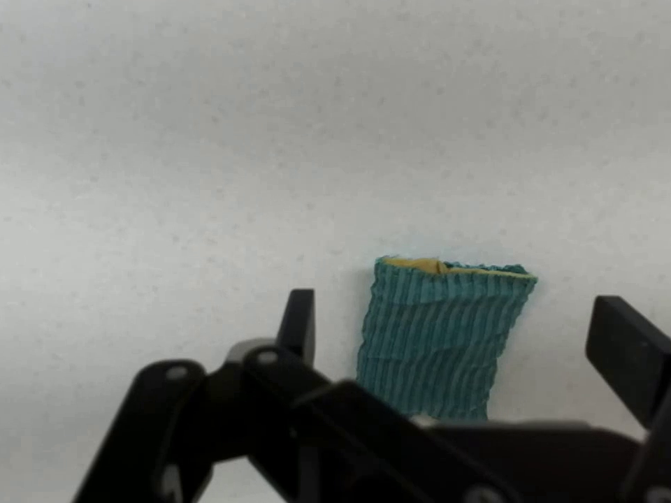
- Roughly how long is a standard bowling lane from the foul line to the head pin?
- About 18 metres (60 feet).
- What's the distance from my viewpoint to the cloth @ x=437, y=335? [cm] Don't use digits.
- twenty-seven centimetres
- what is distance of the spot at x=50, y=279 to the camera
[cm] Don't use digits.
- thirty centimetres
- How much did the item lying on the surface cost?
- The photo doesn't show what it cost, so I can't tell.
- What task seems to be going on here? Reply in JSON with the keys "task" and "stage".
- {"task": "possibly picking up or placing a small teal ribbed piece", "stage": "the gripper is open with its fingers on either side of the piece"}
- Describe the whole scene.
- A small teal, ribbed piece of what looks like fabric, with some yellow along its top edge, lies on a pale speckled surface. A black gripper reaches in from the bottom of the view, with its fingers on either side of the piece. The rest of the surface in view is bare.
